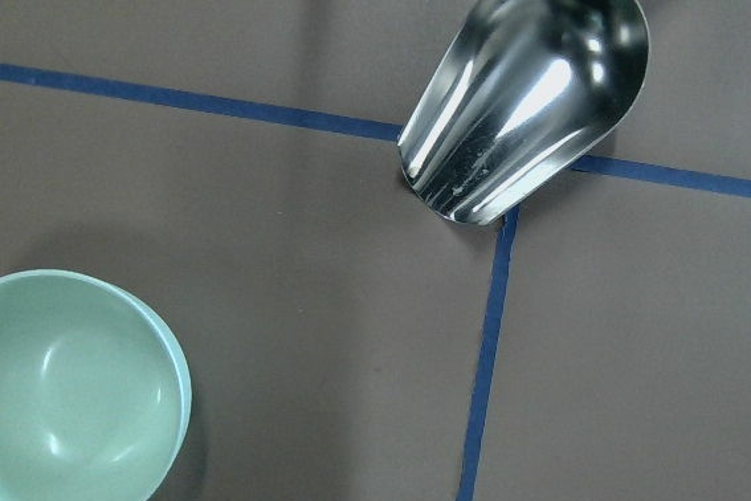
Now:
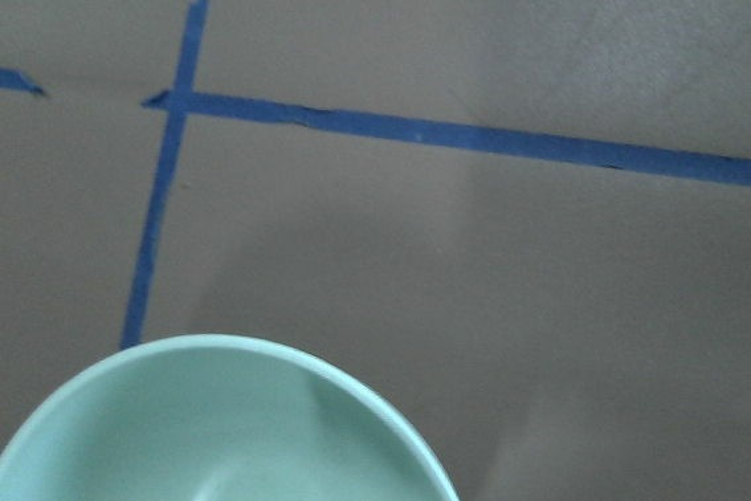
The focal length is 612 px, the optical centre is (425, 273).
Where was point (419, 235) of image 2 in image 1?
[35, 150]
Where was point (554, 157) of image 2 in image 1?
[124, 96]
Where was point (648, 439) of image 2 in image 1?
[186, 278]
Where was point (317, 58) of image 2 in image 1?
out of view
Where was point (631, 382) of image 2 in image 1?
[175, 243]
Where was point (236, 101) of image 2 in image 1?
out of view
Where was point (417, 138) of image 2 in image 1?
[31, 81]
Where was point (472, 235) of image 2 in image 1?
[71, 149]
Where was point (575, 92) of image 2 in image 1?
[137, 52]
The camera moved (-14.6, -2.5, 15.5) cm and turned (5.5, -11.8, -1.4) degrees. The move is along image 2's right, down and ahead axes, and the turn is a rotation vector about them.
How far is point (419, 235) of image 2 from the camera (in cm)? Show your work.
Same point in image 1: (35, 150)
Lens distortion: small
Corrected for the turn = (35, 150) rotated by (-5.5, 11.8, 1.4) degrees = (200, 212)
Parallax in x = 200 - 419 = -219 px
Pixels from centre = 200 - 425 = -225 px
Depth = (focal length * move right - pixels from centre * move ahead) / parallax = (612 * (-14.6) - (-225) * 15.5) / (-219) = (-8935.2 - (-3487.5)) / (-219) = -5447.7 / (-219) = 24.9 cm
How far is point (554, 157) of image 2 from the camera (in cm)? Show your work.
Same point in image 1: (124, 96)
Lens distortion: small
Corrected for the turn = (124, 96) rotated by (-5.5, 11.8, 1.4) degrees = (276, 163)
Parallax in x = 276 - 554 = -278 px
Pixels from centre = 276 - 425 = -149 px
Depth = (focal length * move right - pixels from centre * move ahead) / parallax = (612 * (-14.6) - (-149) * 15.5) / (-278) = (-8935.2 - (-2309.5)) / (-278) = -6625.7 / (-278) = 23.8 cm
